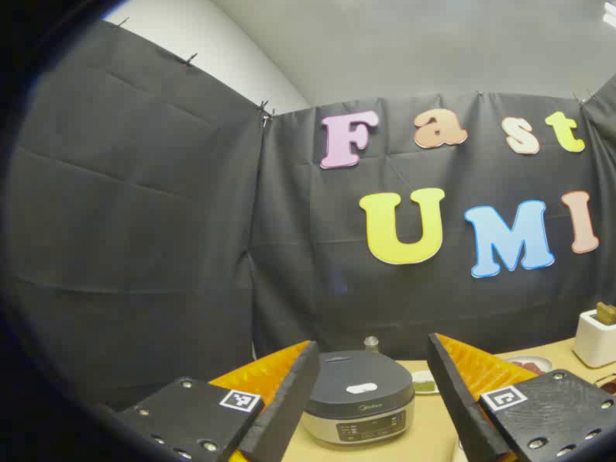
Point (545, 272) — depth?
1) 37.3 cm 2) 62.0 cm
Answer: 2)
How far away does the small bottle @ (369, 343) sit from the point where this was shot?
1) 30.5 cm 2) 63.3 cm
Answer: 2)
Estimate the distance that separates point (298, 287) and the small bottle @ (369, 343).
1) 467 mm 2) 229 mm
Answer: 1)
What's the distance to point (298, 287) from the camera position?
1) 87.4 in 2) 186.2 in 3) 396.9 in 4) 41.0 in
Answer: 4)
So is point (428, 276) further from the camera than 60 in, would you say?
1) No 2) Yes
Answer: 1)
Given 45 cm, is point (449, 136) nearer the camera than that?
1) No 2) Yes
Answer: 1)
